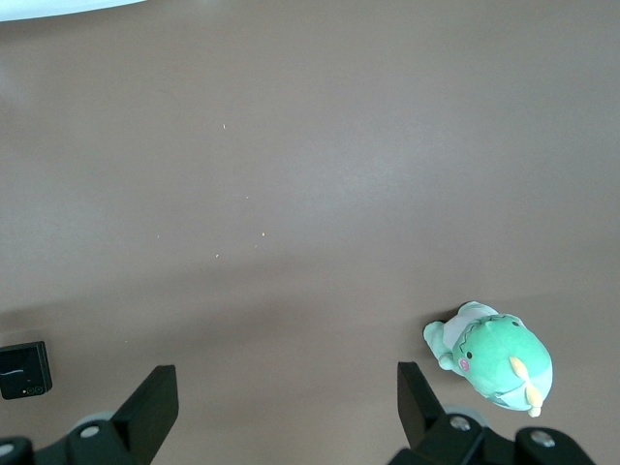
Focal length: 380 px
Prompt: Sideways, where's the green plush toy at <494, 361> compared to the fingertips? Roughly is fine. Tell me briefly.
Response: Approximately 222 millimetres to the right.

Prompt: In gripper-forward terms, how far away is the green plush toy at <494, 361> from the tips? Roughly is fine. Tell me briefly.
Response: About 248 millimetres along the axis.

